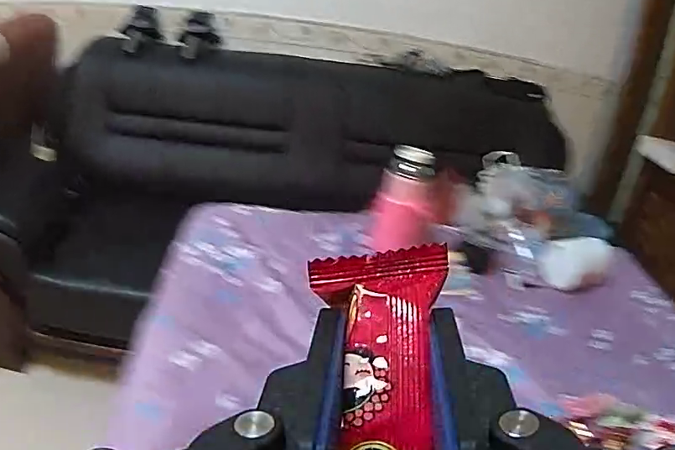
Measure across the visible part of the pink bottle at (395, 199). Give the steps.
Real size: about 10.1 cm
Opposite edges: (374, 199), (435, 199)
Size in pixels = 435 - 374 = 61 px
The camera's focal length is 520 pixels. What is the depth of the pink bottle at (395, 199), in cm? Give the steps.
Depth = focal length * real size / size in pixels = 520 * 10.1 / 61 = 86.1 cm
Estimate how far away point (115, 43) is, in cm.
156.8
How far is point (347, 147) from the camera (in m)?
1.731
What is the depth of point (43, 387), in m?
1.195
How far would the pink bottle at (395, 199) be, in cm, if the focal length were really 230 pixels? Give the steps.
Depth = focal length * real size / size in pixels = 230 * 10.1 / 61 = 38.1 cm
